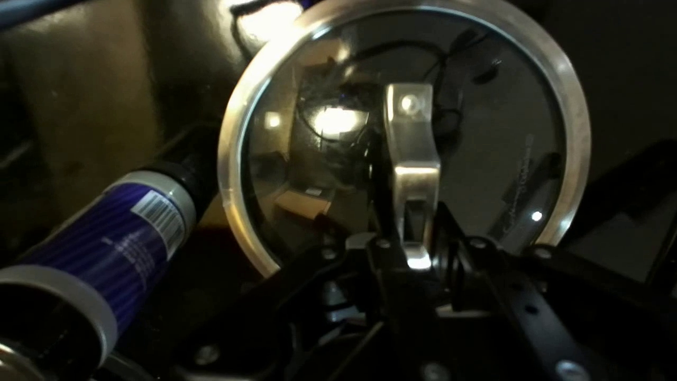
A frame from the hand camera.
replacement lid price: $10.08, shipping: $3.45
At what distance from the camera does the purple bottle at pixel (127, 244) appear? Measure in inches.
6.0 in.
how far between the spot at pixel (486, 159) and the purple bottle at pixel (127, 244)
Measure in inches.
6.5 in.
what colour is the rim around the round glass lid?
The rim is silver.
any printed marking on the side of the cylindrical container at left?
Yes, there's a barcode printed on it.
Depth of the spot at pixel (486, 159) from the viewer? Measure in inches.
7.7 in.
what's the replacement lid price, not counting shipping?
The replacement lid price is $10.08.
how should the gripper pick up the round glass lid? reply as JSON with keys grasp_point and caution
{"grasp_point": "the raised handle in the middle", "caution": "grip firmly and lift it level, since the glass can break if dropped"}
